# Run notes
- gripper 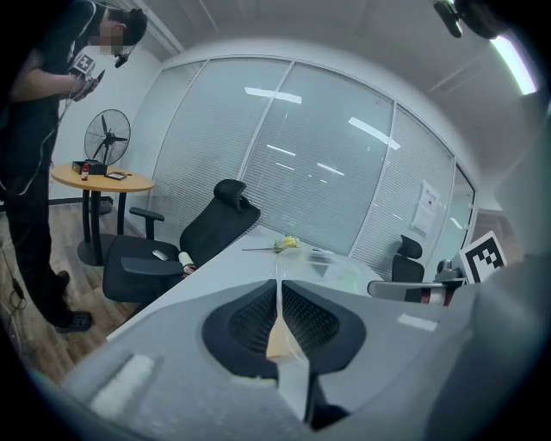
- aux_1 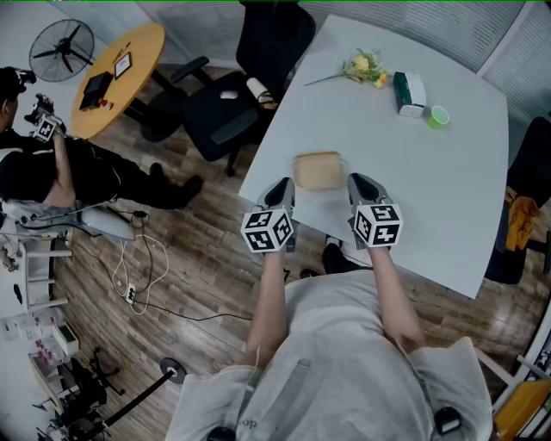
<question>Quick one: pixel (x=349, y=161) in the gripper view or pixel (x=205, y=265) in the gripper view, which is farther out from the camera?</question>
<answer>Pixel (x=349, y=161) in the gripper view</answer>
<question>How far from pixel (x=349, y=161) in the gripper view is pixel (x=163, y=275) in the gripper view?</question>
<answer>127.8 cm</answer>
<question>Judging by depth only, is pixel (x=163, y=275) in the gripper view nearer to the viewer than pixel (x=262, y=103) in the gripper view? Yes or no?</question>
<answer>Yes</answer>
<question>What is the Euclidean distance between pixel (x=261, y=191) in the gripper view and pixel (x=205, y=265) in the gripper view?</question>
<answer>74.1 cm</answer>
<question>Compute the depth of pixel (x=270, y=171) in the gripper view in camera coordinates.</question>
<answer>96.6 cm</answer>
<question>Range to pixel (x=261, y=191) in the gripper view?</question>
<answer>99.0 cm</answer>
